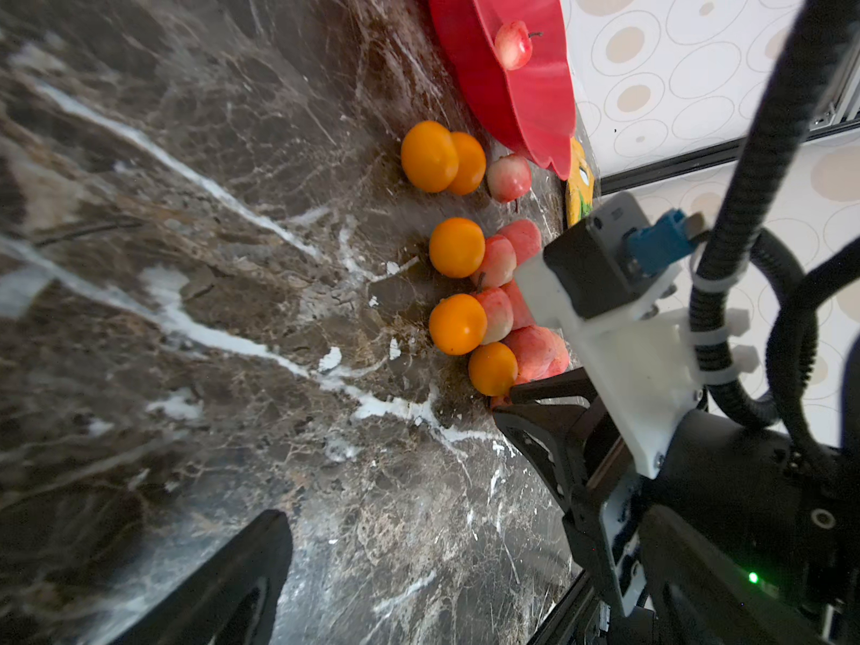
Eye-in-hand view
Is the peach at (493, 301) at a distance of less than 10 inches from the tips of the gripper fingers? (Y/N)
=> Y
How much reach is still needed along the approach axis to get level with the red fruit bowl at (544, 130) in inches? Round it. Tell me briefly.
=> Around 13 inches forward.
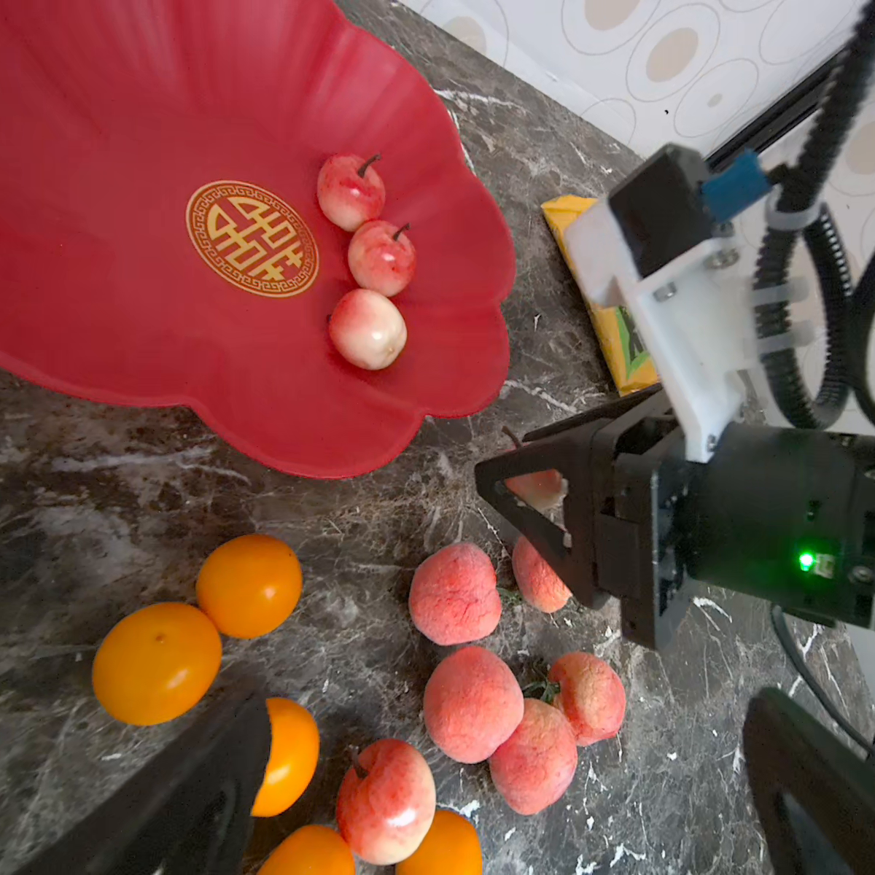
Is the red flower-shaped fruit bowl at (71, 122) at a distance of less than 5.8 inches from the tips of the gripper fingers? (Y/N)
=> N
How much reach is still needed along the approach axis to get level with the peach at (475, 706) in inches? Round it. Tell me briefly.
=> Around 3 inches forward.
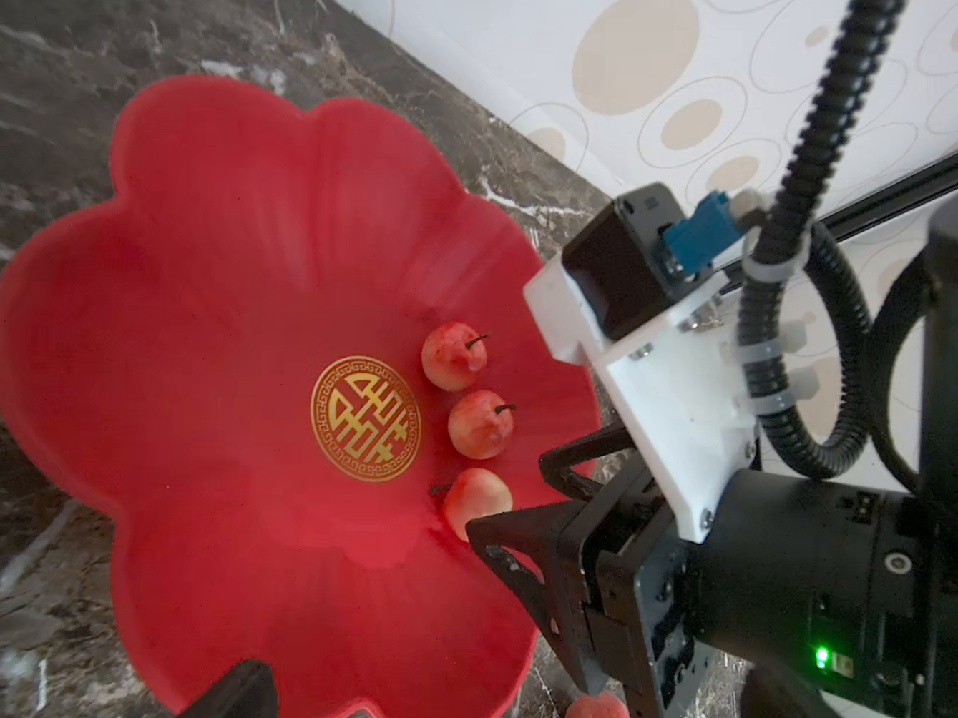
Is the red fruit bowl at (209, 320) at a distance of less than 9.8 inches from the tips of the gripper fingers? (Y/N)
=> Y
